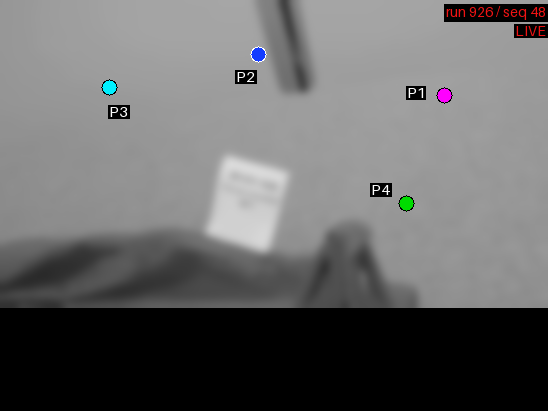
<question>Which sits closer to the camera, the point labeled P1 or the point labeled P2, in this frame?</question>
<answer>The point labeled P1.</answer>
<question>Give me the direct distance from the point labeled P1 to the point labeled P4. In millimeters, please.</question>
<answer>It's about 152 mm.</answer>
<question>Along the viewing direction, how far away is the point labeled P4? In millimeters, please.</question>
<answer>That's 188 mm.</answer>
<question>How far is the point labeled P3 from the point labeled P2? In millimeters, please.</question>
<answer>They're about 281 mm apart.</answer>
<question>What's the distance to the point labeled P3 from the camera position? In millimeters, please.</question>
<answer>Close to 716 mm.</answer>
